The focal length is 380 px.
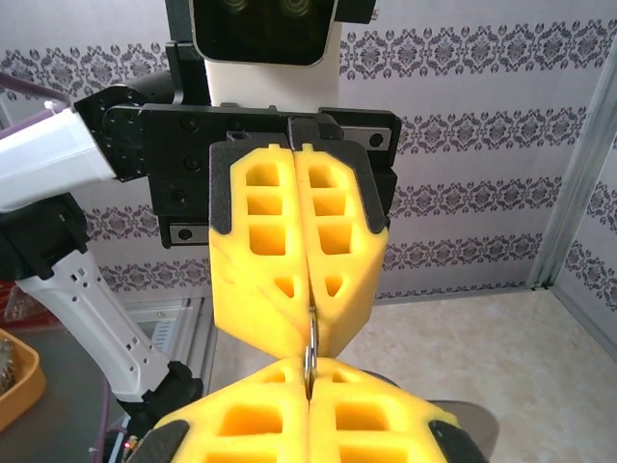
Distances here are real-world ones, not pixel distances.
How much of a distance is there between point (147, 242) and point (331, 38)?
70.4cm

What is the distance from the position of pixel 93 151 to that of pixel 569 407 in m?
0.72

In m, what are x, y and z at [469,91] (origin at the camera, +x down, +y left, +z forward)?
(-0.245, -0.273, 0.639)

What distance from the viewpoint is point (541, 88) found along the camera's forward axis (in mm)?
645

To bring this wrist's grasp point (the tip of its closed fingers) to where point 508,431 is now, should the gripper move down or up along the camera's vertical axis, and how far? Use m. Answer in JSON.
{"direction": "down", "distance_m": 0.256}

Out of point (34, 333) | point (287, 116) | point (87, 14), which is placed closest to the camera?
point (287, 116)

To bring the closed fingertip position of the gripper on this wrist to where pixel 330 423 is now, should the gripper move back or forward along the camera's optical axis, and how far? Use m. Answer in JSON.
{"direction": "back", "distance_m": 0.029}

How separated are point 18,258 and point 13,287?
61.5 centimetres

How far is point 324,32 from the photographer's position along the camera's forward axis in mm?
123

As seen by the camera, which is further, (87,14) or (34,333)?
(34,333)

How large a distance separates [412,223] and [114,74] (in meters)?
0.59

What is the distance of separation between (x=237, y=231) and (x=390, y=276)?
2.558ft

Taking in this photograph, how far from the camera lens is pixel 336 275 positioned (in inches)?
3.87

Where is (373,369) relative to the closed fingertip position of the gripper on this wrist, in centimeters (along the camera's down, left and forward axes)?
(19.9, -11.3, 56.8)

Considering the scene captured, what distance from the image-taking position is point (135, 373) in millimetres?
449

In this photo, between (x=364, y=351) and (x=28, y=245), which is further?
(x=364, y=351)

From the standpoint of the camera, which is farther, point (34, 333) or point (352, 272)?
point (34, 333)

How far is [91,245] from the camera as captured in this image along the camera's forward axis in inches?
29.25

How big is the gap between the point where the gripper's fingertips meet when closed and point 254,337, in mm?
20

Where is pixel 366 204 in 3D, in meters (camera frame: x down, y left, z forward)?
(-0.009, -0.017, 0.113)

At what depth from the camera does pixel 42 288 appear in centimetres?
38.6

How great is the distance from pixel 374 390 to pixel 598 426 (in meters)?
0.69

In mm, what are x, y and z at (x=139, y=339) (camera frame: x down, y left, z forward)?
(126, 206, 459)

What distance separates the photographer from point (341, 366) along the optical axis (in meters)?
0.09

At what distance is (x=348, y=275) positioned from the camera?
9.8 centimetres

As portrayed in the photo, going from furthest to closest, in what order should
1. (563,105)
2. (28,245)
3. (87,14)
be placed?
1. (563,105)
2. (87,14)
3. (28,245)

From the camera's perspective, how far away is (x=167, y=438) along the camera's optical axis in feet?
0.20
